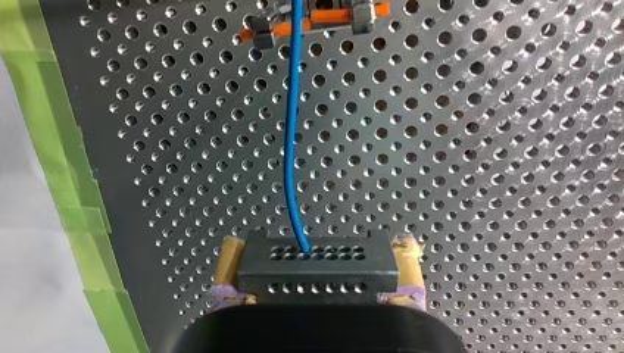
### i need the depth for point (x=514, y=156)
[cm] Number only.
30.5

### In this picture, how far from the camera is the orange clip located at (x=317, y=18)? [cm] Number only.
12.2

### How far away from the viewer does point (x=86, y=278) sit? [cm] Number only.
40.8

